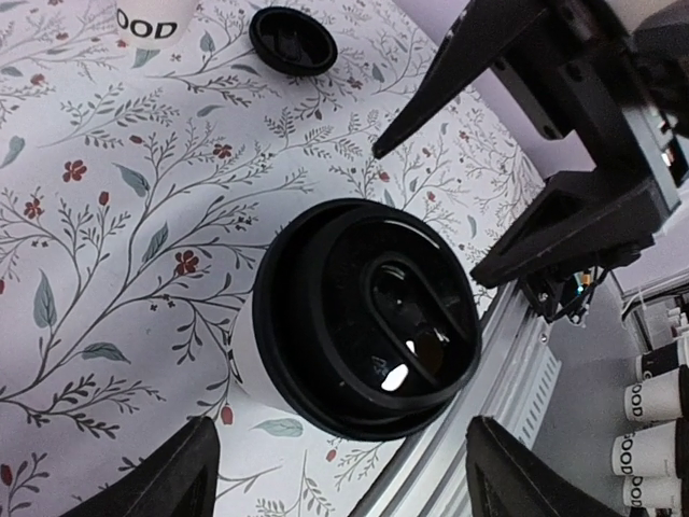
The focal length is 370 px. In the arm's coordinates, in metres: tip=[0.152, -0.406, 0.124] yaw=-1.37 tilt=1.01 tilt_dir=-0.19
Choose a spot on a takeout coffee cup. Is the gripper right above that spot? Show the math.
Takeout coffee cup: at (357, 334)
Spot straight below the gripper: (330, 438)
Gap right in the picture ≈ 0.003 m
Gap up in the picture ≈ 0.030 m
Picture right, in the arm's axes = (cos(yaw), sin(yaw)) = (cos(-1.37), sin(-1.37)) = (0.199, -0.980)
Picture up, in the arm's axes = (-sin(yaw), cos(yaw)) = (0.980, 0.199)
Move = gap right × picture right + gap up × picture up = 0.003 × (0.199, -0.980) + 0.030 × (0.980, 0.199) = (0.030, 0.003) m
Goal = tip + move = (0.152, -0.406) + (0.030, 0.003) = (0.182, -0.403) m
Length of the move = √(0.030² + 0.003²) = 0.030 m
Lined up (within 0.02 m)? 0.030 ≥ 0.02, so no
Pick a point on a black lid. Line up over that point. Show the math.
Black lid: at (295, 45)
Spot straight below the gripper: (330, 438)
Gap right in the picture ≈ 0.008 m, ignoring height (the point only appears left of the landing spot because of the viewpoint)
Gap up in the picture ≈ 0.329 m
Picture right, in the arm's axes = (cos(yaw), sin(yaw)) = (cos(-1.37), sin(-1.37)) = (0.199, -0.980)
Picture up, in the arm's axes = (-sin(yaw), cos(yaw)) = (0.980, 0.199)
Move = gap right × picture right + gap up × picture up = 0.008 × (0.199, -0.980) + 0.329 × (0.980, 0.199) = (0.324, 0.058) m
Goal = tip + move = (0.152, -0.406) + (0.324, 0.058) = (0.476, -0.348) m
Length of the move = √(0.324² + 0.058²) = 0.329 m
Lined up to begin with (within 0.02 m)? 0.329 ≥ 0.02, so no
